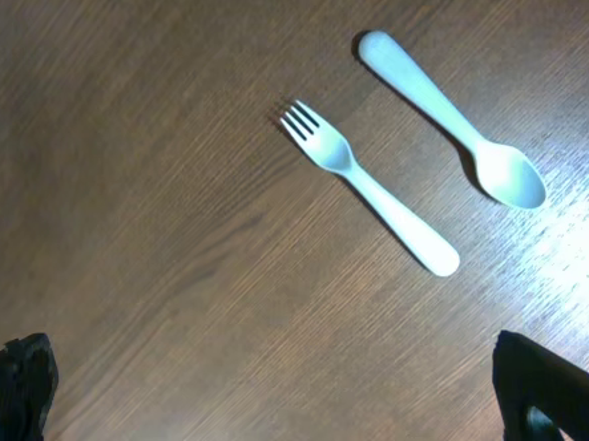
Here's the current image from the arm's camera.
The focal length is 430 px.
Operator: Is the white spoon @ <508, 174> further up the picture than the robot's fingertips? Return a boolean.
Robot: true
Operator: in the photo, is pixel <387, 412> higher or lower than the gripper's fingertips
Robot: lower
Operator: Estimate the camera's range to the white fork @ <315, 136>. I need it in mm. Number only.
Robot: 294
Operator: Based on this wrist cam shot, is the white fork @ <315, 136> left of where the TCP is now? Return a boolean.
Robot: false
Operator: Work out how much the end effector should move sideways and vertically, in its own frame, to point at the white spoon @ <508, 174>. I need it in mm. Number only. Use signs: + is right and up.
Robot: [162, -32]
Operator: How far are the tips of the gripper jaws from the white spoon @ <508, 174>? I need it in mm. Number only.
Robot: 258
